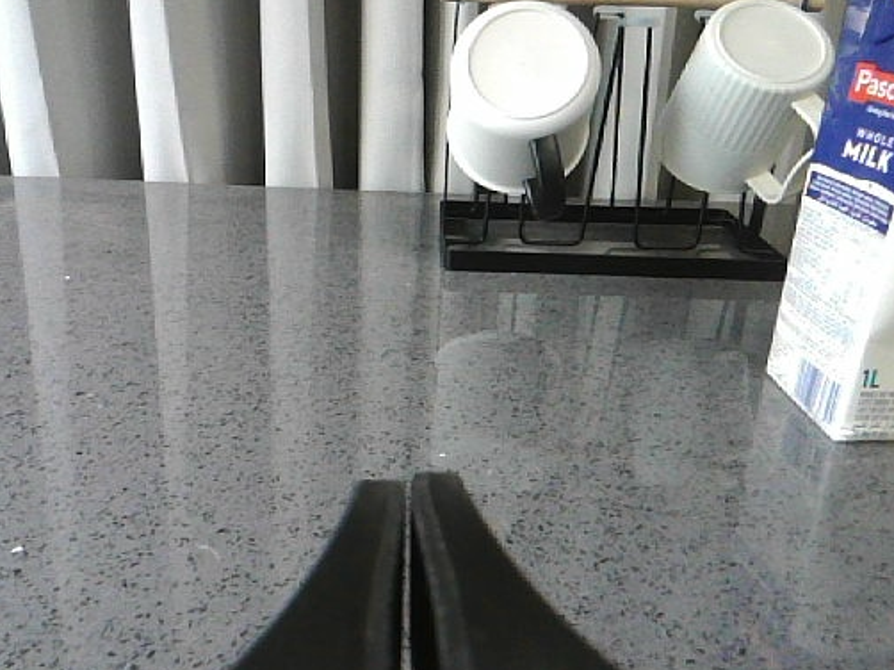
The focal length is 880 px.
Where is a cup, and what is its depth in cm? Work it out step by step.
Position in the image: (759, 63)
Opposite edges: (722, 191), (770, 0)
Span in the image = sqrt((770 - 722)^2 + (191 - 0)^2) = 197 px
True span: about 11.5 cm
Depth = focal length * true span / span in the image = 880 * 11.5 / 197 = 51.4 cm
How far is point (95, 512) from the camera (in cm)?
31.7
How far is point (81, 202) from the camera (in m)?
0.690
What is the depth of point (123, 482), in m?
0.334
